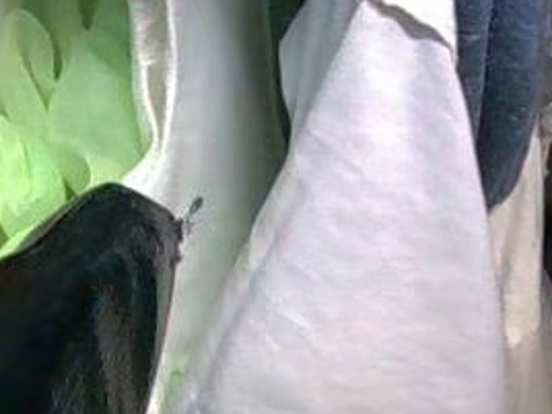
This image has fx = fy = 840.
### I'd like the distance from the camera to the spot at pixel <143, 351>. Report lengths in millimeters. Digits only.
93

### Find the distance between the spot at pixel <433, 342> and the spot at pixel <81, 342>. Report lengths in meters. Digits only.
0.138

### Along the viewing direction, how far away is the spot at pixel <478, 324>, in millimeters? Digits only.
199

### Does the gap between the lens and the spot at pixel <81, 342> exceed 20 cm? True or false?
False

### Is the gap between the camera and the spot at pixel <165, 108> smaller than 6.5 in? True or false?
False

